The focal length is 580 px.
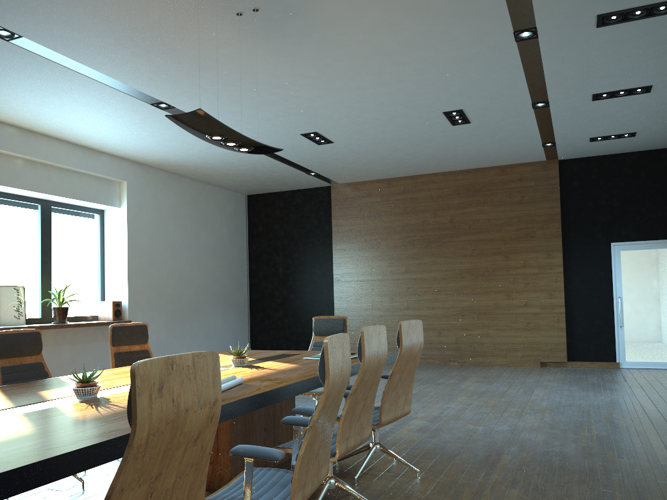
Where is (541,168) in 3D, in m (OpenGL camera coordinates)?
(3.76, 1.96, -10.41)

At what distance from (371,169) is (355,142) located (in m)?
1.91

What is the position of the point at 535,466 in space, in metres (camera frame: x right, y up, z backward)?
(1.51, -1.42, -4.32)

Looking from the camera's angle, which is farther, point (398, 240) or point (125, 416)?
point (398, 240)

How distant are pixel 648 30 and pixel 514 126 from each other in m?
2.93

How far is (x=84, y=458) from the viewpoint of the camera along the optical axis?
1.97m

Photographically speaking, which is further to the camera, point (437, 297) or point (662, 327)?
point (437, 297)

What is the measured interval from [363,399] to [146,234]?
747cm

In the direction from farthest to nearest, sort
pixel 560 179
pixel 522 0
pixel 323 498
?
pixel 560 179, pixel 522 0, pixel 323 498

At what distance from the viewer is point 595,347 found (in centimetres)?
1007

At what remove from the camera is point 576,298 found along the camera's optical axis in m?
10.2

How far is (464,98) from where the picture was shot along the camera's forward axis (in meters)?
7.07

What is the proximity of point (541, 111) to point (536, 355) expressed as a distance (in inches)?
181

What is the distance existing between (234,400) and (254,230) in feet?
33.5

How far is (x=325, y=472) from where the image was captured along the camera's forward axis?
281cm

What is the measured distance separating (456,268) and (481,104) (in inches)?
166

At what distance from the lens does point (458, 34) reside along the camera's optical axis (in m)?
5.35

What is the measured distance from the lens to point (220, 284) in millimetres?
11906

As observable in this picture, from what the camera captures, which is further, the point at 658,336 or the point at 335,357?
the point at 658,336

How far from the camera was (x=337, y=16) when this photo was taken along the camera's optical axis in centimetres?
495

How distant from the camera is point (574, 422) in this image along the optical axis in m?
5.78

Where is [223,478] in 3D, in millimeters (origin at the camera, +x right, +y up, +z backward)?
(-755, -1384, -3947)

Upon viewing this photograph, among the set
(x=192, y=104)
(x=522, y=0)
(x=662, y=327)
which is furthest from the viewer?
(x=662, y=327)
